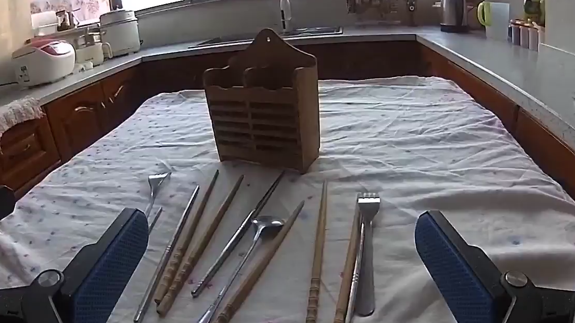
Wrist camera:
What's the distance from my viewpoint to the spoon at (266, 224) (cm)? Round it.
Estimated at 32 centimetres.
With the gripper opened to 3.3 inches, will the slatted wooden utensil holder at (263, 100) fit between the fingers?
no
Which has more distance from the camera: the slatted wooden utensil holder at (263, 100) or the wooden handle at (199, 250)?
The slatted wooden utensil holder is the more distant one.
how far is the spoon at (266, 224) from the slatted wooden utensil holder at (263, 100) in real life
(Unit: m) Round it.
Best guess: 0.16 metres.
